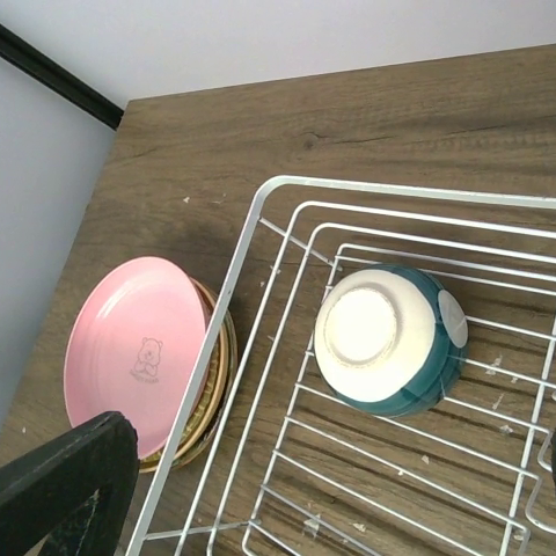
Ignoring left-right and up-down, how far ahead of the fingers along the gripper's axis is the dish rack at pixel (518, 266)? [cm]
25.1
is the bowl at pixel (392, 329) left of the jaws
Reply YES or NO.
NO
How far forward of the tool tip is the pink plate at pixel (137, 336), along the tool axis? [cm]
32.8
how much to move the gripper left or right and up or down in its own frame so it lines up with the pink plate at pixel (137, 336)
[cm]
21.6 left, then 18.5 down
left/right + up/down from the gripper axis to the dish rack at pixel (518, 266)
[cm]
13.6 right, then 6.9 down
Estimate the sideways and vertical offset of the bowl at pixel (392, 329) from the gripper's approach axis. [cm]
3.2 right, then 8.5 down
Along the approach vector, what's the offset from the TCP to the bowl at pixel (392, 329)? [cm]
18.3
